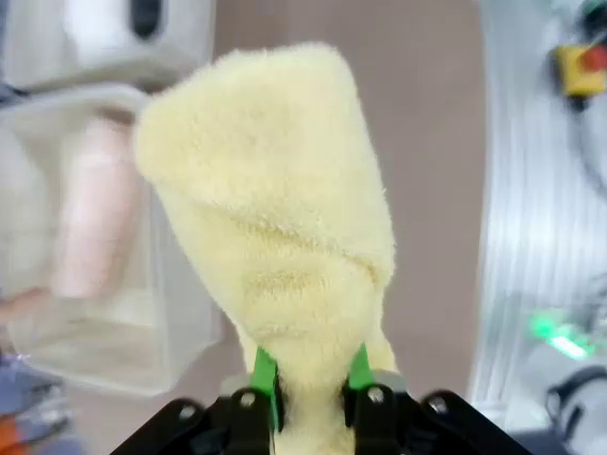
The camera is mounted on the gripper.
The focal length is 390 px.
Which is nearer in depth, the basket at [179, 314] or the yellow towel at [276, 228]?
the yellow towel

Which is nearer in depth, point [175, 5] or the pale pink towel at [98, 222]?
point [175, 5]

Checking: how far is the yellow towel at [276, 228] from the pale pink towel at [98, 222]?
35 cm

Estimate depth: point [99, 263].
40 cm

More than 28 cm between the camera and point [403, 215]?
yes

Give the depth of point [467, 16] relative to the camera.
39 cm

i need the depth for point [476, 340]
43 cm

